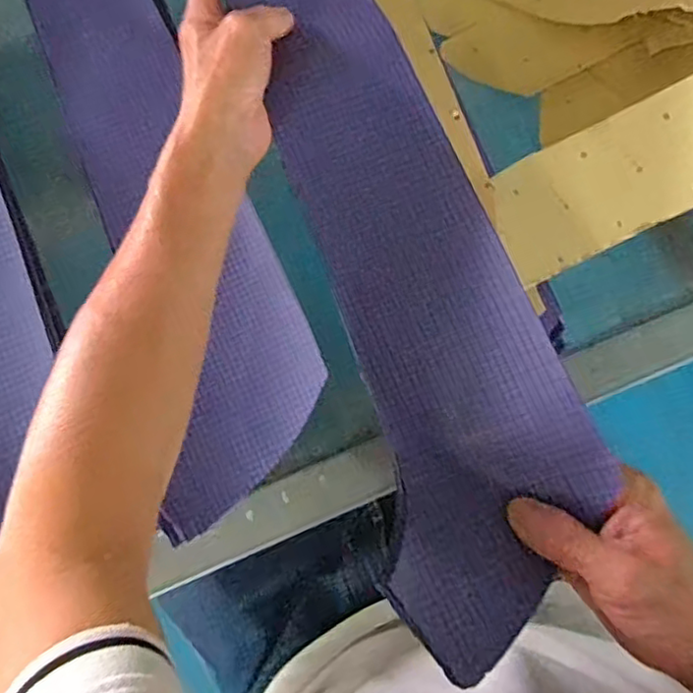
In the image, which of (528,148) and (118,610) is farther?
(528,148)

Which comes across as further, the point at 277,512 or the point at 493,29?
the point at 493,29

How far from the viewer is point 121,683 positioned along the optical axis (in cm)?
21.4

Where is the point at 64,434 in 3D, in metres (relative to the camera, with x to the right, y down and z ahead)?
(-0.118, 0.036, 0.253)

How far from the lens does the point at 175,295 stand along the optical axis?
0.304m

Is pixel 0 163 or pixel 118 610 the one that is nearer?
pixel 118 610

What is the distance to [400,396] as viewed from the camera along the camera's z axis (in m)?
0.369

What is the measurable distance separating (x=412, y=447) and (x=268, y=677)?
0.282 m

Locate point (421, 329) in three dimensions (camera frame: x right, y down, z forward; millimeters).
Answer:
(44, -12, 373)

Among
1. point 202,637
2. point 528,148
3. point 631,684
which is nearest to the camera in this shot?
point 631,684

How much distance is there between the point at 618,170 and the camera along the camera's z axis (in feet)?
1.512

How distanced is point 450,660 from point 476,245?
8.52 inches

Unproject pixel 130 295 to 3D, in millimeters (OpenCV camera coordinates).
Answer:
(-104, -25, 285)

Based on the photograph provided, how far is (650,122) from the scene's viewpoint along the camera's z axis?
448 millimetres

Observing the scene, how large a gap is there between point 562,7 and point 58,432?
19.51 inches

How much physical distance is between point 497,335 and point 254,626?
338 millimetres

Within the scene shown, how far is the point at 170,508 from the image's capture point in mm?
403

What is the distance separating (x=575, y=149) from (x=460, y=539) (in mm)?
295

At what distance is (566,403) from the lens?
34.3 centimetres

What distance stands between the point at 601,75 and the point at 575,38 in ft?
0.119

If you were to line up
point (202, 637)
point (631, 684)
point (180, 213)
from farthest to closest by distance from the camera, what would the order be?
point (202, 637)
point (631, 684)
point (180, 213)

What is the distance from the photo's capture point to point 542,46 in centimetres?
49.0

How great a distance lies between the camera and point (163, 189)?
1.014ft
